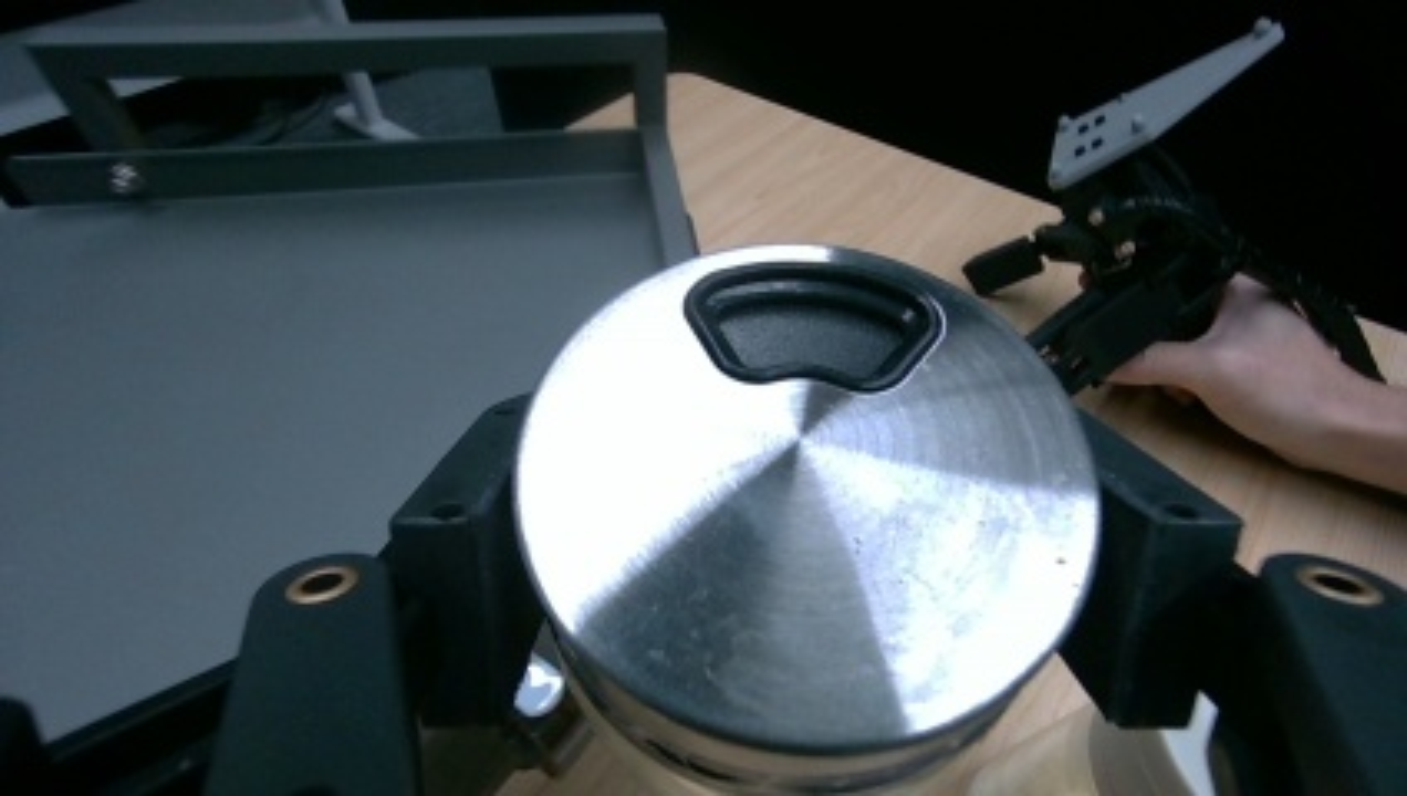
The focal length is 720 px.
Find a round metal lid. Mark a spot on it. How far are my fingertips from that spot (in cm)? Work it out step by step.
Where the fingertips would meet: pixel (765, 446), depth ≈ 11.4 cm
Round metal lid: pixel (808, 529), depth ≈ 7.1 cm
Ahead = object depth - fingertip depth = 7.1 - 11.4 = -4.3 cm
Right of the fingertips ≈ 0.1 cm
Down from the fingertips ≈ 0.5 cm
Total distance = √(ahead² + right² + down²) = √((-4.3)² + 0.1² + 0.5²) = 4.3 cm
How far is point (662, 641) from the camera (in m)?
0.065
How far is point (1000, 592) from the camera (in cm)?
6.8
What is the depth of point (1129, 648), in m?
0.074
